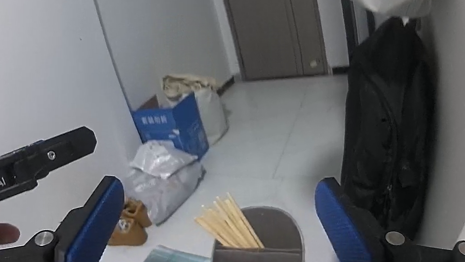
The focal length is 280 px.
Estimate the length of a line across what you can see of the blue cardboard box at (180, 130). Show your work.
Real size ≈ 34.5 cm
Edges: (143, 141), (202, 124)
Size in the image = sqrt((202 - 143)^2 + (141 - 124)^2) = 61 px
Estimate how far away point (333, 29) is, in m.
2.180
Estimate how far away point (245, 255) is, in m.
0.289
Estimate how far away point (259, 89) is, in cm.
242.2
